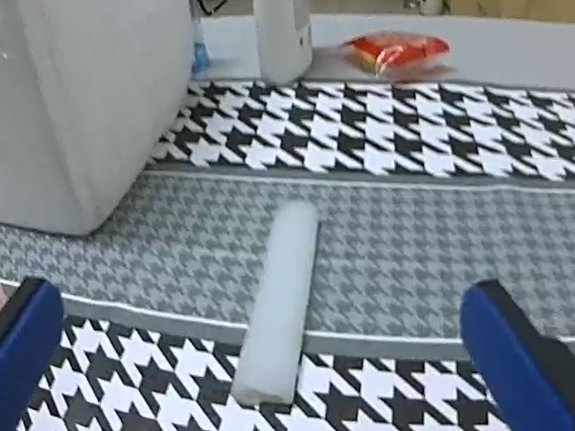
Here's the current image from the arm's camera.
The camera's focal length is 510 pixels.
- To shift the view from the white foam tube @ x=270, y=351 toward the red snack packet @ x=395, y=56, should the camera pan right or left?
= right
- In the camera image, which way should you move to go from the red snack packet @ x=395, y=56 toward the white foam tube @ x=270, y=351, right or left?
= left
